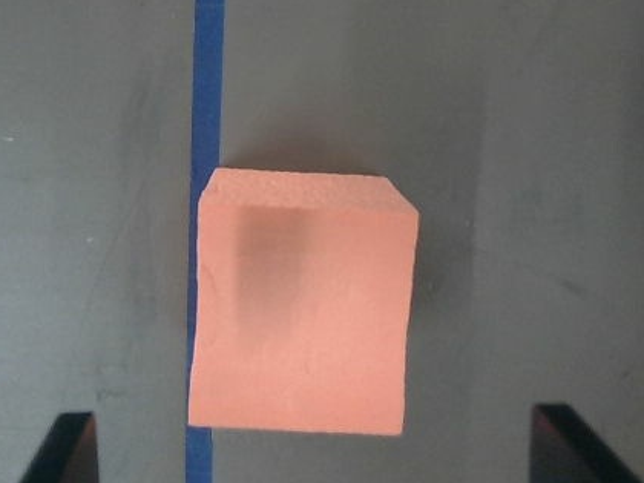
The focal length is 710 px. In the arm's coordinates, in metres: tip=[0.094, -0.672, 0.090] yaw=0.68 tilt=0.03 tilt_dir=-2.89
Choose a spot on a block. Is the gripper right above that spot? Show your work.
Block: at (305, 253)
Going straight down, the gripper lands at: (304, 370)
Gap right in the image: about 0.001 m
Gap up in the image: about 0.033 m
Image right, in the arm's axes = (cos(yaw), sin(yaw)) = (cos(0.68), sin(0.68)) = (0.778, 0.629)
Image up, in the arm's axes = (-sin(yaw), cos(yaw)) = (-0.629, 0.778)
Move = gap right * image right + gap up * image up = 0.001 * (0.778, 0.629) + 0.033 * (-0.629, 0.778) = (-0.020, 0.026) m
New position = tip + move = (0.094, -0.672) + (-0.020, 0.026) = (0.074, -0.646) m
Length of the move = sqrt((-0.020)^2 + 0.026^2) = 0.033 m
Lined up (within 0.02 m)? 0.033 >= 0.02, so no
